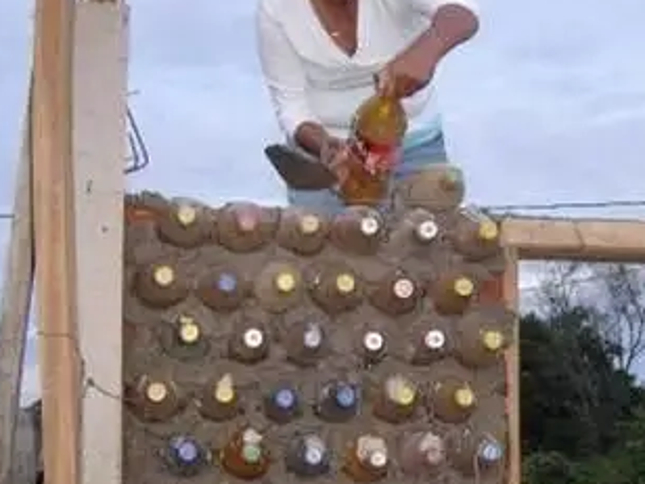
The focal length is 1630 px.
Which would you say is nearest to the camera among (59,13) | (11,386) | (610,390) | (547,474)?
(59,13)

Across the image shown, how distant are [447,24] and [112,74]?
958 mm

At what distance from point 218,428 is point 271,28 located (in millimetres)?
1262

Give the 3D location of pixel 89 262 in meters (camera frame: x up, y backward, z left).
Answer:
(-0.06, -4.42, 0.62)

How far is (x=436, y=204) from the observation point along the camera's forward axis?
473cm

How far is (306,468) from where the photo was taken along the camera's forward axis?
453 centimetres

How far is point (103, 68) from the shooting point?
4456mm

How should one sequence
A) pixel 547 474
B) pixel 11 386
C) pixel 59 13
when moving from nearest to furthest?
pixel 59 13 < pixel 11 386 < pixel 547 474

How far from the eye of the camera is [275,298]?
4580mm

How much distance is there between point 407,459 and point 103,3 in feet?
4.99

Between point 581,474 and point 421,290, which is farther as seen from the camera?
point 581,474

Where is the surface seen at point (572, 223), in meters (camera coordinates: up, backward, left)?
(0.06, -4.81, -0.74)

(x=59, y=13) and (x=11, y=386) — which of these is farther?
(x=11, y=386)

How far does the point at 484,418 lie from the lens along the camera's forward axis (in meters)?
4.69

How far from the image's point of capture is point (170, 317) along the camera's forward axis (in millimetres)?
4551

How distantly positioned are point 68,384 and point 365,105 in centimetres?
176

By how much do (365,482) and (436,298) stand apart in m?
0.56

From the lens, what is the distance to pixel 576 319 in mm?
31275

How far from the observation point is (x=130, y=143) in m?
4.53

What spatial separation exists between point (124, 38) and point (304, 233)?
0.73 meters

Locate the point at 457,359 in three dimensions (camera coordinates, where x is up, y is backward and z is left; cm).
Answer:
(-34, -468, -39)

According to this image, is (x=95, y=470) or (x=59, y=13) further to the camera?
(x=95, y=470)

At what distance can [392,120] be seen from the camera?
15.3 ft
